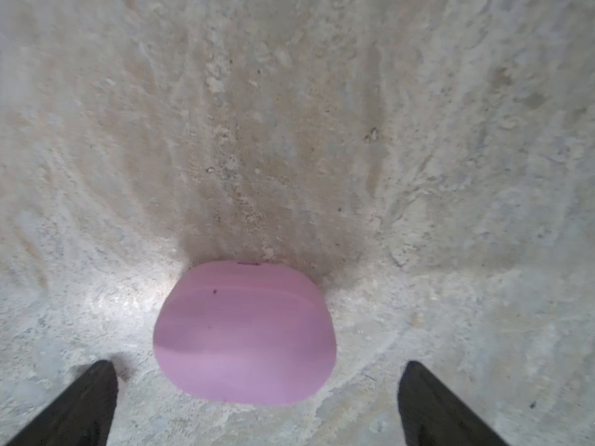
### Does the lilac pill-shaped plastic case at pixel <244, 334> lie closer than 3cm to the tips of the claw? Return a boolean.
True

